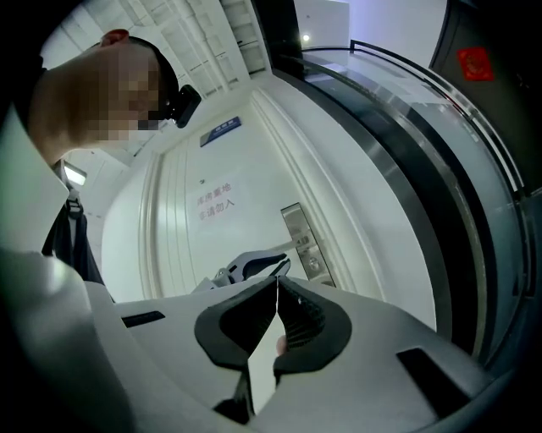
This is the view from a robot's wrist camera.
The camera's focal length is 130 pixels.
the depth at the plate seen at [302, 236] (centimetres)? About 38.9 cm.
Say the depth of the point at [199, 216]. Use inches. It's roughly 20.3 in from the lens.
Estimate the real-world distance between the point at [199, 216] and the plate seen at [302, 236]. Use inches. I get 17.2 in.
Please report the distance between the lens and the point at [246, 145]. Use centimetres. It's roughly 56.8 cm from the lens.
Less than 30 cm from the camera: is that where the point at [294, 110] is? no
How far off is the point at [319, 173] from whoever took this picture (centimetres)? About 38.7 cm from the camera.
